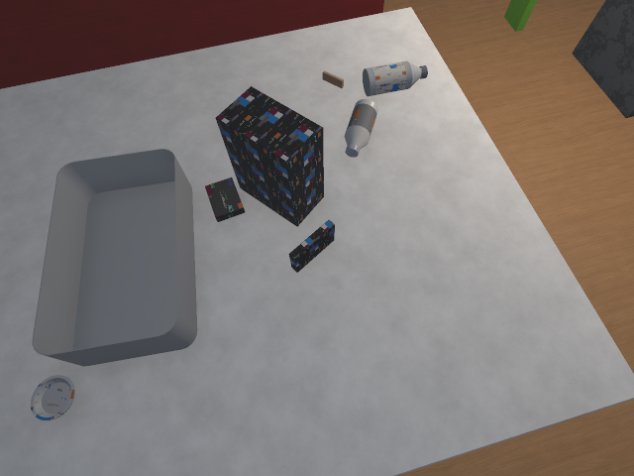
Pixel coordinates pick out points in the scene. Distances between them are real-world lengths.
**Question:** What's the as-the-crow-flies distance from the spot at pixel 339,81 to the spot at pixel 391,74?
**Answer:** 5.3 inches

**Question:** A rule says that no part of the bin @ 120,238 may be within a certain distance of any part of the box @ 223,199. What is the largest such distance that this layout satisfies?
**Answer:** 1.3 inches

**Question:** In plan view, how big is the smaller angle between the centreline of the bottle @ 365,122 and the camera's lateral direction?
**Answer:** 73 deg

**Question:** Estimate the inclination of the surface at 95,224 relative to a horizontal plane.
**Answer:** 0 deg

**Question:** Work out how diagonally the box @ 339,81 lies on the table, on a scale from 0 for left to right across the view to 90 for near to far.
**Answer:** 35 deg

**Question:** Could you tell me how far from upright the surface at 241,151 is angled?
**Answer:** 0 deg

